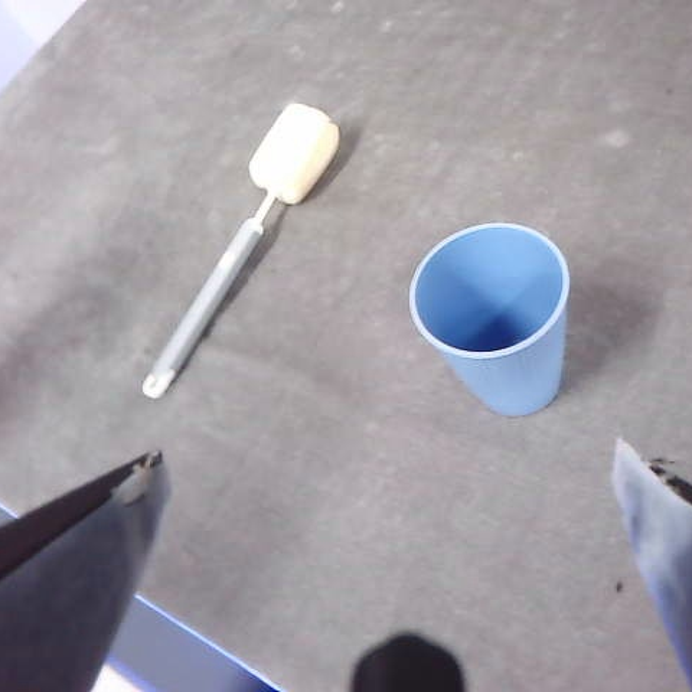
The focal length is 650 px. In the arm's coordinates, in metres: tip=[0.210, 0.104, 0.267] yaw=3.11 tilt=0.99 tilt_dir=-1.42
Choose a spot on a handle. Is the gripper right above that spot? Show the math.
Handle: at (199, 316)
Going straight down, the gripper lands at: (520, 664)
Error right in the picture ≈ -0.227 m
Error up in the picture ≈ 0.255 m
Picture right, in the arm's axes = (cos(yaw), sin(yaw)) = (cos(3.11), sin(3.11)) = (-1.000, 0.032)
Picture up, in the arm's axes = (-sin(yaw), cos(yaw)) = (-0.032, -1.000)
Move = error right * picture right + error up * picture up = -0.227 * (-1.000, 0.032) + 0.255 * (-0.032, -1.000) = (0.219, -0.262) m
New position = tip + move = (0.210, 0.104) + (0.219, -0.262) = (0.429, -0.158) m
Distance to move = sqrt(0.219^2 + (-0.262)^2) = 0.341 m
Lined up (within 0.02 m)? 0.341 >= 0.02, so no
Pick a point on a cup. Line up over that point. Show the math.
Cup: at (490, 287)
Going straight down, the gripper lands at: (520, 664)
Error right in the picture ≈ 0.009 m (measured in the arm's xy plane; from this camera angle, the point appears left of the landing spot)
Error up in the picture ≈ 0.194 m
Picture right, in the arm's axes = (cos(yaw), sin(yaw)) = (cos(3.11), sin(3.11)) = (-1.000, 0.032)
Picture up, in the arm's axes = (-sin(yaw), cos(yaw)) = (-0.032, -1.000)
Move = error right * picture right + error up * picture up = 0.009 * (-1.000, 0.032) + 0.194 * (-0.032, -1.000) = (-0.015, -0.194) m
New position = tip + move = (0.210, 0.104) + (-0.015, -0.194) = (0.195, -0.090) m
Distance to move = sqrt((-0.015)^2 + (-0.194)^2) = 0.195 m
Already lined up (within 0.02 m)? 0.195 >= 0.02, so no
